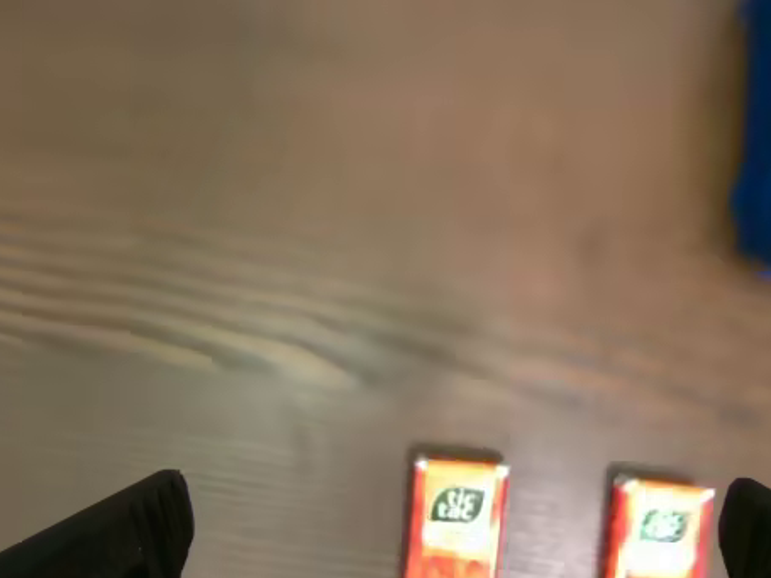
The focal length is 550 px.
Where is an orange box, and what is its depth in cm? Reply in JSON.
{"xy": [458, 489], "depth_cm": 22.7}
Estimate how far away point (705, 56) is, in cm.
28.0
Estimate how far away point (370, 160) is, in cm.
26.0
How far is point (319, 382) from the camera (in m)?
0.243
